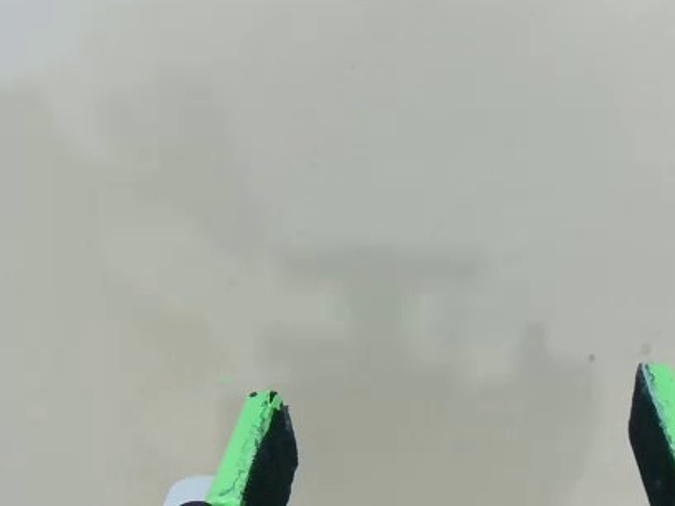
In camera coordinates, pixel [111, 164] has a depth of 25.4 cm.
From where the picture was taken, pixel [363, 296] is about 24.5 cm away.
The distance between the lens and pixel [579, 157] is 25.5 cm.
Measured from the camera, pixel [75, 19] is 26.6 cm away.
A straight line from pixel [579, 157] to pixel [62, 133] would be 23.9 cm long.
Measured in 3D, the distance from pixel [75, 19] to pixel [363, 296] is 19.7 cm.
